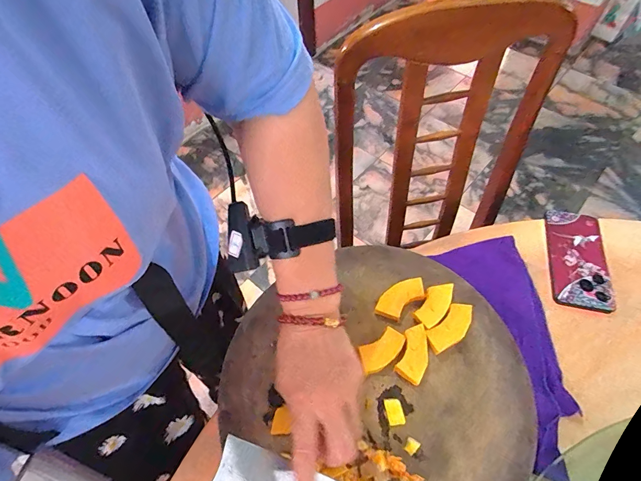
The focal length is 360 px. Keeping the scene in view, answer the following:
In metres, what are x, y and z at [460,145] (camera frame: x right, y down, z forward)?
(0.239, -0.163, 0.623)

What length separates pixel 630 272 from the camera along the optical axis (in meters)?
0.53

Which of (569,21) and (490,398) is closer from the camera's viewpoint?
(490,398)

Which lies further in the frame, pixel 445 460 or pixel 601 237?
pixel 601 237

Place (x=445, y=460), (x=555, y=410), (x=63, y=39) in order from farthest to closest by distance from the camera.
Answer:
(x=555, y=410) → (x=445, y=460) → (x=63, y=39)

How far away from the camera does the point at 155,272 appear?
1.047 feet

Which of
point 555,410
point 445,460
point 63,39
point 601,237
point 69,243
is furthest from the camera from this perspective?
point 601,237

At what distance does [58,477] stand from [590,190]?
184.5 cm

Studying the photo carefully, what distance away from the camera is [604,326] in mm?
496

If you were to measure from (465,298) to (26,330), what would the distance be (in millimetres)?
448

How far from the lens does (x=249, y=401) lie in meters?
0.42

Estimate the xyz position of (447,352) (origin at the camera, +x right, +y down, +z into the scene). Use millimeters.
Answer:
(154, 135, 440)

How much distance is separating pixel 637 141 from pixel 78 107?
2.16 metres

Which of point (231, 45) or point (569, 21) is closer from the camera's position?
point (231, 45)

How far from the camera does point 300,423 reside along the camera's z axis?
30.9 cm

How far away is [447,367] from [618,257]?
0.34 m

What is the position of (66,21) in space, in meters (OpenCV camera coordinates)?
(-0.105, -0.090, 0.150)

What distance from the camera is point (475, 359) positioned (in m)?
0.44

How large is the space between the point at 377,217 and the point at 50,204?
1.36 metres

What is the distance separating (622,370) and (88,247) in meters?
0.60

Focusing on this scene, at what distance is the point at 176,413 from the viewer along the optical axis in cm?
53.0

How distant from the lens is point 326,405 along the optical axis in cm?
31.1

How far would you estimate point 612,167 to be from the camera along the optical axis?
5.109 ft
